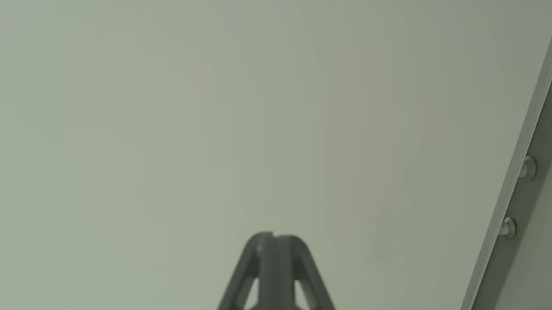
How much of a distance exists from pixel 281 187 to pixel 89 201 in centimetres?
26.5

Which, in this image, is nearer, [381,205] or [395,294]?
[381,205]

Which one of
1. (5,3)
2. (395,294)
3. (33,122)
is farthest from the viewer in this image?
(395,294)

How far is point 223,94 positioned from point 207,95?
0.02 m

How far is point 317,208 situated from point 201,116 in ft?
0.71

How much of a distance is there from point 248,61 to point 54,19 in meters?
0.23

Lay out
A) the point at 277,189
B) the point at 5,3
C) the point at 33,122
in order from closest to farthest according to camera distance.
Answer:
the point at 5,3
the point at 33,122
the point at 277,189

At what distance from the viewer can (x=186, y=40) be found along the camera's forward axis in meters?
0.59

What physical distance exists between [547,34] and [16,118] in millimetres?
661

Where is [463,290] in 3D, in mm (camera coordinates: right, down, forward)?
(315, 228, 811)

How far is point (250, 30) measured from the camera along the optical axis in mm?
593

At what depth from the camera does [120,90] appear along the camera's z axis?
60.4cm

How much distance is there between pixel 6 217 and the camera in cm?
65.1

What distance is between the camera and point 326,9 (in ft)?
1.94

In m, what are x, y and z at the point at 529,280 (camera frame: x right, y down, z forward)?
(0.406, 0.201, 0.776)

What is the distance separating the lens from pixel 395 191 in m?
0.71

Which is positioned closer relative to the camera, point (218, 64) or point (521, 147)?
point (218, 64)

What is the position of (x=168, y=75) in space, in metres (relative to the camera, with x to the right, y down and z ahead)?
(-0.130, -0.095, 0.605)

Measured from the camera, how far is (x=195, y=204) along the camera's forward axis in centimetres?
68.6

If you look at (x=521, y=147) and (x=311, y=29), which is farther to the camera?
(x=521, y=147)

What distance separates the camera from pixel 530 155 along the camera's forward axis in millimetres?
784

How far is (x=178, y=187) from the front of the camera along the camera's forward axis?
2.205 feet

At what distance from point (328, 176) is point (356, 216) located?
0.273ft
